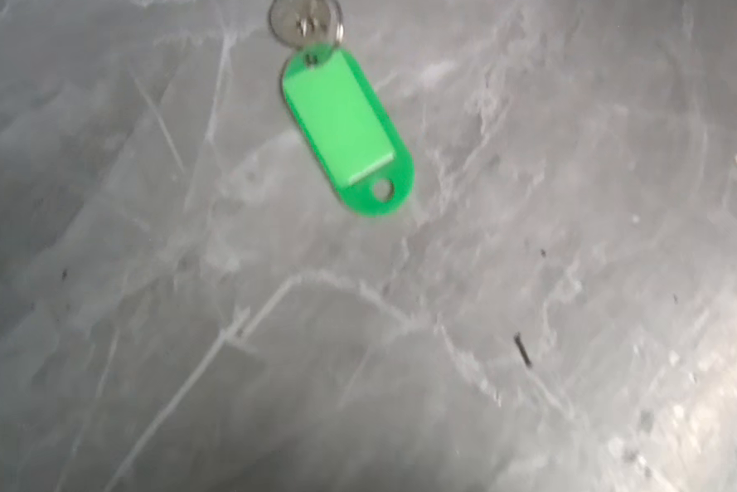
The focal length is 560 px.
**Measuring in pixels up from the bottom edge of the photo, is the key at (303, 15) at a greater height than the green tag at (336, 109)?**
yes

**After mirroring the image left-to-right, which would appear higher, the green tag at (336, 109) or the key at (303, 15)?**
the key

